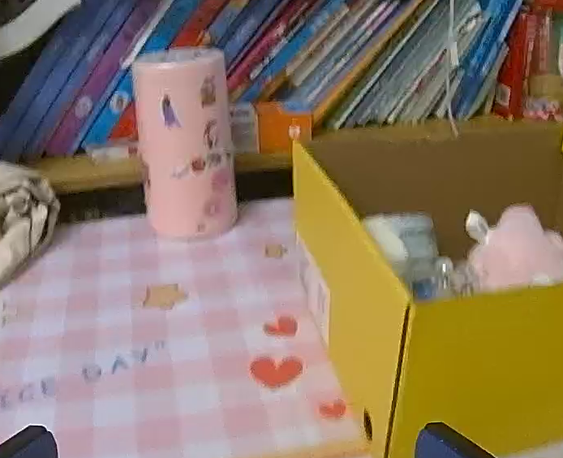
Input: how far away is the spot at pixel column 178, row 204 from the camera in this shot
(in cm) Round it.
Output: 54cm
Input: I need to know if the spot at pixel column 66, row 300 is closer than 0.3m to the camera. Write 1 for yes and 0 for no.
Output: 0
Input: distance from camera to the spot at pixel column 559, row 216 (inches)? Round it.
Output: 20in
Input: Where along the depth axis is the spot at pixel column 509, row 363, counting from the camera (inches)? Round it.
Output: 11in
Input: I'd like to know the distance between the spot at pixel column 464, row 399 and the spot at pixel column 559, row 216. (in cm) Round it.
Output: 28cm
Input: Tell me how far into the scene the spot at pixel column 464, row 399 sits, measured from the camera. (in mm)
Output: 284mm
